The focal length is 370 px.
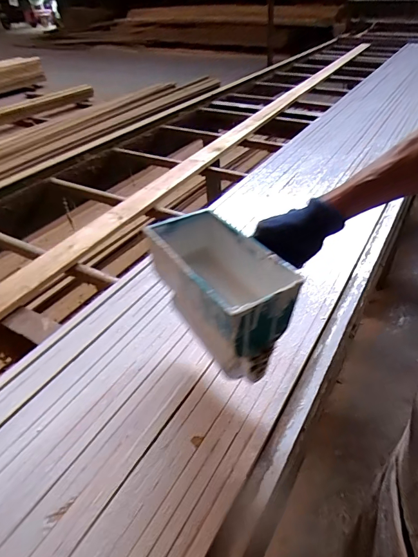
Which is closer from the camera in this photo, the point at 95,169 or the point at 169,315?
the point at 169,315

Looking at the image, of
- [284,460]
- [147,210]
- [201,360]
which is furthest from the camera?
[147,210]

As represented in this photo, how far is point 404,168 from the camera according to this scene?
42.5 cm

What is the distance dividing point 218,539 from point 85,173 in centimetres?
133.1

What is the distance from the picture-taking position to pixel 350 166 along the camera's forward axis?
1104 mm

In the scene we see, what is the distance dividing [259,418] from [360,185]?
31.8 cm

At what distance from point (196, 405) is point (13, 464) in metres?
0.23

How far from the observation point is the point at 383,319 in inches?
69.64

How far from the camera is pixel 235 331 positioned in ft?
1.19

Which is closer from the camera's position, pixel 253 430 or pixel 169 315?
pixel 253 430

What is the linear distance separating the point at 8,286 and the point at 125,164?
0.83 metres

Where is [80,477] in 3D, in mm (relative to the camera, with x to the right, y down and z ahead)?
(-150, 235, 433)

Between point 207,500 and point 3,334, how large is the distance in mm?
558

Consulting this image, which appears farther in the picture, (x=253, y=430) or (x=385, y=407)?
(x=385, y=407)

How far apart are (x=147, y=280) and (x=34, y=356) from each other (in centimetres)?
23.3

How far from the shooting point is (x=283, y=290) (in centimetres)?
37.0

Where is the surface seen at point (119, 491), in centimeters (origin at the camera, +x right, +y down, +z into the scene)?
(-10.1, 24.3, 41.4)

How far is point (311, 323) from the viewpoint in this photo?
0.59m

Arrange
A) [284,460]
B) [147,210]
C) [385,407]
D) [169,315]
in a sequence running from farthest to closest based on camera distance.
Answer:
[385,407] > [147,210] > [169,315] > [284,460]

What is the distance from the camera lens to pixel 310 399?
1.625 feet

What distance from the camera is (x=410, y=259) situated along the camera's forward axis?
7.039 feet

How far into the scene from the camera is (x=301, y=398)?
0.50 m

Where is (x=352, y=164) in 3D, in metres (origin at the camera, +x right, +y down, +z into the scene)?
(0.444, -0.349, 1.119)
